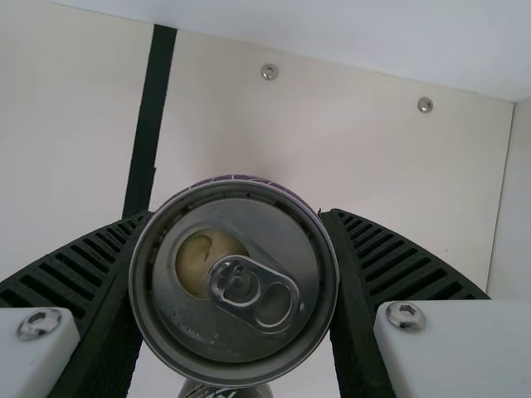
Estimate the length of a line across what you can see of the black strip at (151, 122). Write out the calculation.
True span ≈ 1.8 cm
Edges: (137, 120), (160, 124)
Span in the image = √((160 - 137)² + (124 - 120)²) = 23 px
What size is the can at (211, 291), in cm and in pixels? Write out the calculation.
True span ≈ 5.4 cm
Edges: (137, 324), (329, 239)
Span in the image = √((329 - 137)² + (324 - 239)²) = 210 px
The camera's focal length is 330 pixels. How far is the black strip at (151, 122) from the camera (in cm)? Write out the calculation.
Distance = focal length · true span / span in the image = 330 · 1.8 / 23 = 25.8 cm
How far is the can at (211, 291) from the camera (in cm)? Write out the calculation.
Distance = focal length · true span / span in the image = 330 · 5.4 / 210 = 8.5 cm
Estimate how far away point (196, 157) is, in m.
0.264
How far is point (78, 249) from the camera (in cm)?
9.0
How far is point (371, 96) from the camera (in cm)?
27.9
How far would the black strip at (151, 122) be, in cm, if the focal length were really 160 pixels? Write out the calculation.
Distance = focal length · true span / span in the image = 160 · 1.8 / 23 = 12.5 cm
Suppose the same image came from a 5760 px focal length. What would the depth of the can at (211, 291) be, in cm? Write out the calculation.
Distance = focal length · true span / span in the image = 5760 · 5.4 / 210 = 148.1 cm
